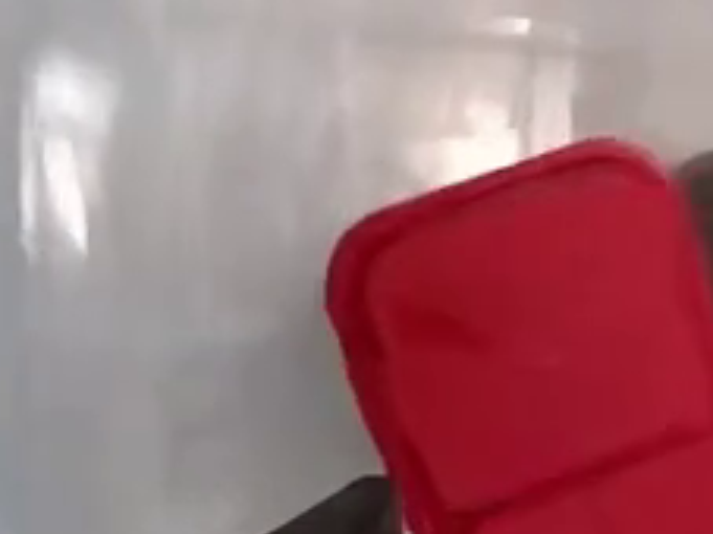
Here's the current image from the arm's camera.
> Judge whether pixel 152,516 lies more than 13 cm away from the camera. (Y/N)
Y
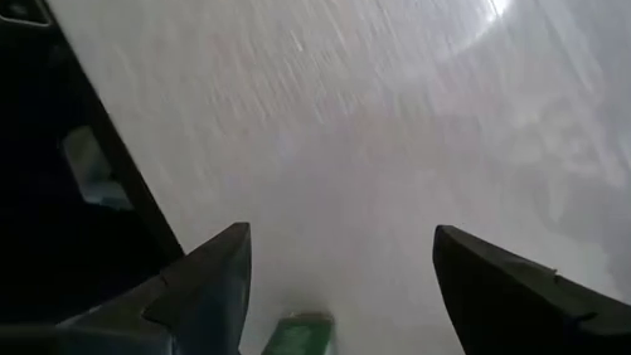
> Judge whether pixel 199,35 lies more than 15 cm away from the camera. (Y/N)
Y
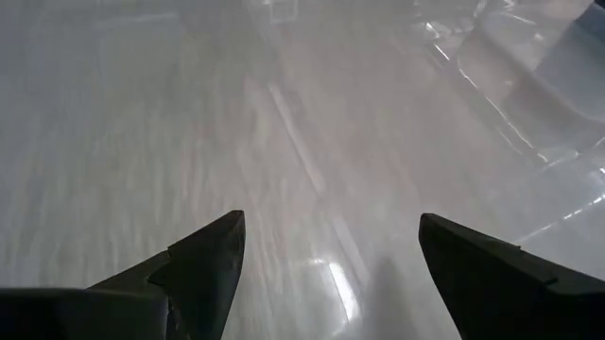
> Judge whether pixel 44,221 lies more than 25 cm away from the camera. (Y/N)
N
